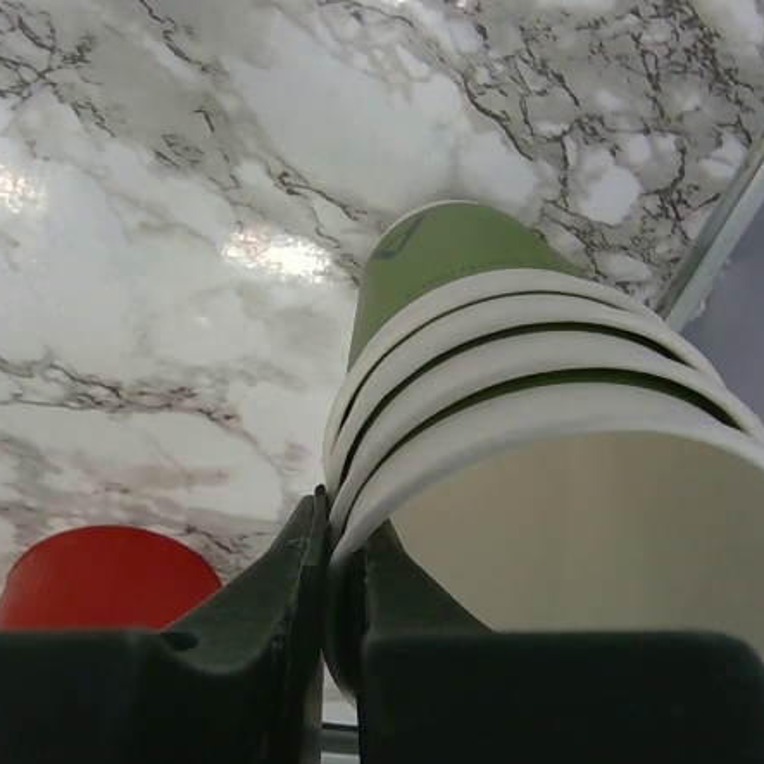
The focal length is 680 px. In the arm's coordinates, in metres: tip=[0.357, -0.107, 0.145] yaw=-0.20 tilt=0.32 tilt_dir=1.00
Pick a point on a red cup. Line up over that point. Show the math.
Red cup: pixel (93, 576)
Going straight down, the gripper lands at: (312, 284)
Error right in the image ≈ -0.102 m
Error up in the image ≈ -0.116 m
Image right, in the arm's axes = (cos(yaw), sin(yaw)) = (cos(-0.20), sin(-0.20)) = (0.980, -0.199)
Image up, in the arm's axes = (-sin(yaw), cos(yaw)) = (0.199, 0.980)
Move = error right × image right + error up × image up = -0.102 × (0.980, -0.199) + (-0.116) × (0.199, 0.980) = (-0.123, -0.093) m
Goal = tip + move = (0.357, -0.107) + (-0.123, -0.093) = (0.234, -0.200) m
Distance to move = √((-0.123)² + (-0.093)²) = 0.154 m
Lined up before moving (within 0.02 m)? 0.154 ≥ 0.02, so no
